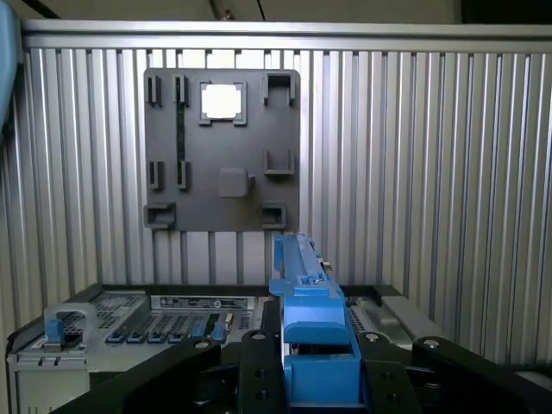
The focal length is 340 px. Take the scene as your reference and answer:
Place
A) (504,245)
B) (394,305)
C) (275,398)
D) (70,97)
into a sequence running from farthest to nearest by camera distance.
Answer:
(504,245), (70,97), (394,305), (275,398)

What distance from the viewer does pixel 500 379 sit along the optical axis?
0.090m

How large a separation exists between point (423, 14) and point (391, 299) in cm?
127.8

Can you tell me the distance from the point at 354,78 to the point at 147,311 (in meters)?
0.416

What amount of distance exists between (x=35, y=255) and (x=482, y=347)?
66.2 cm

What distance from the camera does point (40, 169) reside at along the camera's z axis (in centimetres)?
46.3

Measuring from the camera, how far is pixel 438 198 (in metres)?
0.480

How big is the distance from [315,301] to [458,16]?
1549mm

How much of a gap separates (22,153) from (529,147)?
2.313 feet

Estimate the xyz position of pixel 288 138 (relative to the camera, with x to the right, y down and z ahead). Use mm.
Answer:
(18, -99, 460)

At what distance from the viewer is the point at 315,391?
97 millimetres

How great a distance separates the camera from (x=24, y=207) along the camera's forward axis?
467 millimetres

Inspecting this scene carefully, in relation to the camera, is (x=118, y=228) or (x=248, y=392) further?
(x=118, y=228)

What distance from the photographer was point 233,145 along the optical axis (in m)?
0.458

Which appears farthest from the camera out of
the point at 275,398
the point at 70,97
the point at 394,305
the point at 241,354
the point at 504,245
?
the point at 504,245

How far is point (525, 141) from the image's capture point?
478mm

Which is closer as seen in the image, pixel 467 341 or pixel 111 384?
pixel 111 384

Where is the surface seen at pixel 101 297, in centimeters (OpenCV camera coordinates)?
(-23.0, 11.4, 44.9)

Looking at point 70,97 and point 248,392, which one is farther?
point 70,97

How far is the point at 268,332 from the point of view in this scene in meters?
0.117

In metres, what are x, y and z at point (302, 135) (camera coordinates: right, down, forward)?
(0.037, -0.104, 0.467)

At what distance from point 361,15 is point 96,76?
113.4 cm

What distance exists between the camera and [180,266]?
0.477 metres
